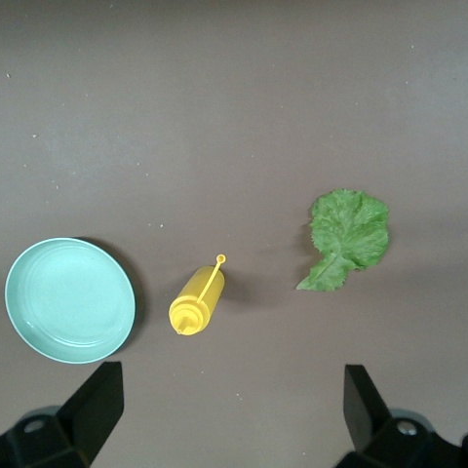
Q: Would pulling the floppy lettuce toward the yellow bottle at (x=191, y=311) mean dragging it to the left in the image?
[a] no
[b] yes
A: [b]
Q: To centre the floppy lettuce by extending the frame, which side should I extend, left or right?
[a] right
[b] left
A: [a]
